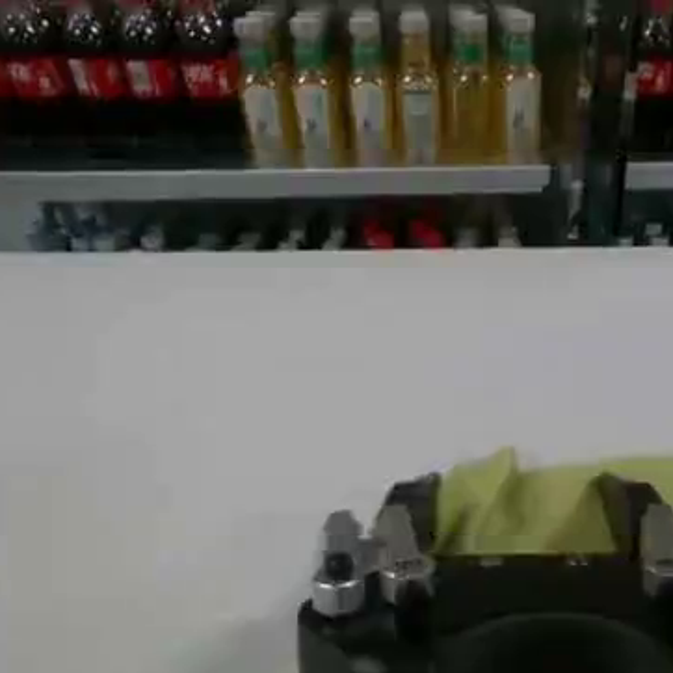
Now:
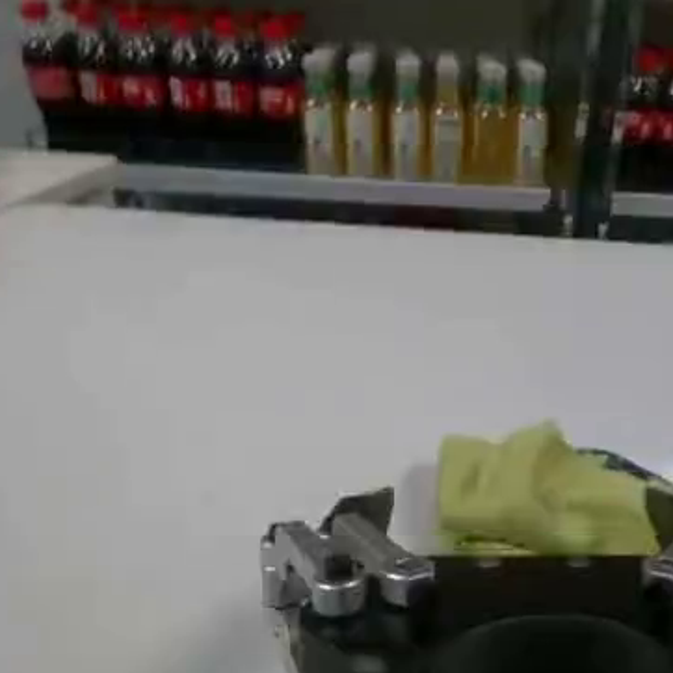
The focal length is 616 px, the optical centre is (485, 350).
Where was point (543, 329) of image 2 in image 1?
[592, 433]
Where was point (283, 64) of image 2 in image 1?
[209, 32]
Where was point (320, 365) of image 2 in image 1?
[193, 581]
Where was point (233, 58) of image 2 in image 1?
[146, 29]
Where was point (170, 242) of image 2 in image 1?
[5, 306]
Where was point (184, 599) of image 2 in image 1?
out of view
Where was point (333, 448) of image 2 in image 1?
out of view
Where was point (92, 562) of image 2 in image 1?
out of view
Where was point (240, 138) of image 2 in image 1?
[168, 129]
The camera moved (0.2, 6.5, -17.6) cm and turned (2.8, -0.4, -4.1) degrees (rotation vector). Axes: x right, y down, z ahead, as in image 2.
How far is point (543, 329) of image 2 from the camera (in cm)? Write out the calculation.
Match in image 1: (592, 433)
Lens distortion: small
With the camera's turn undone = (592, 433) rotated by (-2.8, 0.4, 4.1) degrees = (590, 472)
Disparity in y = 472 - 329 = 143 px
Pixels from centre = 472 - 350 = 122 px
Depth = (focal length * move down - pixels from centre * move ahead) / disparity = (616 * 6.5 - 122 * (-17.6)) / 143 = (4004 - (-2147.2)) / 143 = 6151.2 / 143 = 43.0 cm
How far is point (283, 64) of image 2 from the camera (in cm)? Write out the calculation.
Match in image 1: (209, 32)
Lens distortion: small
With the camera's turn undone = (209, 32) rotated by (-2.8, 0.4, 4.1) degrees = (242, 52)
Disparity in x = 242 - 283 = -41 px
Pixels from centre = 242 - 485 = -243 px
Depth = (focal length * move right - pixels from centre * move ahead) / disparity = (616 * 0.2 - (-243) * (-17.6)) / (-41) = (123.2 - 4276.8) / (-41) = -4153.6 / (-41) = 101.3 cm
